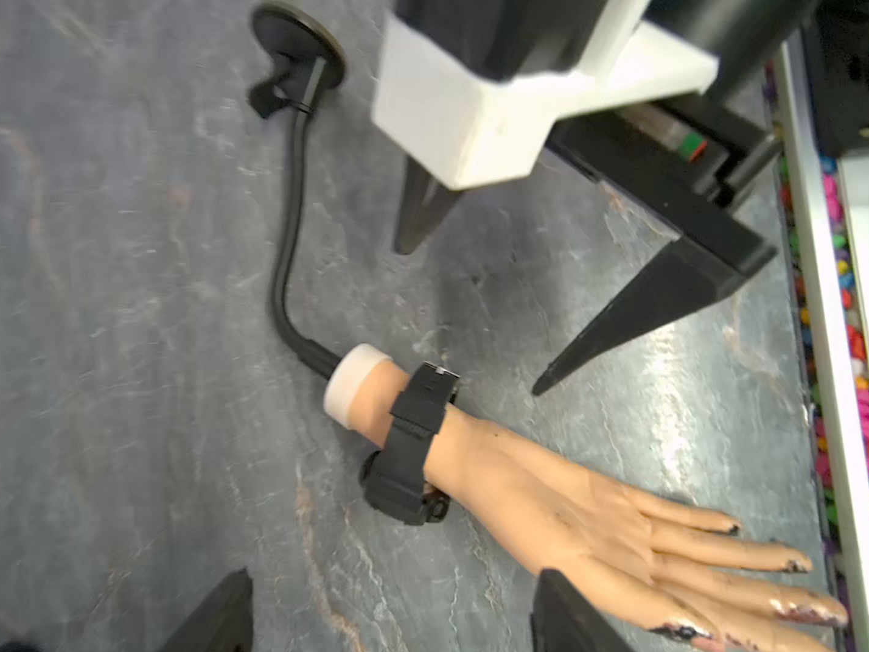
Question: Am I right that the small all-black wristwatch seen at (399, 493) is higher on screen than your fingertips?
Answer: Yes

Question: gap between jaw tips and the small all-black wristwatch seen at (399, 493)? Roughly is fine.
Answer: Approximately 111 mm

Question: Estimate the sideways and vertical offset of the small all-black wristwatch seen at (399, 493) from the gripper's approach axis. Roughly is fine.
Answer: Right by 7 mm, down by 61 mm

